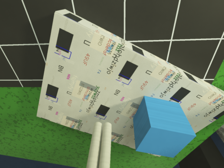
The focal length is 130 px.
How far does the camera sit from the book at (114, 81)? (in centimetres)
15.1 centimetres
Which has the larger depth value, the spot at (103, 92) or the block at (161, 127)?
the spot at (103, 92)
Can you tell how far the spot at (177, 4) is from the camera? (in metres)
0.124 metres
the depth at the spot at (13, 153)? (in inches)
13.3 inches
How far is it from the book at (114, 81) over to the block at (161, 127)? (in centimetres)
7.0 centimetres
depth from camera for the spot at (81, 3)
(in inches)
5.1 inches
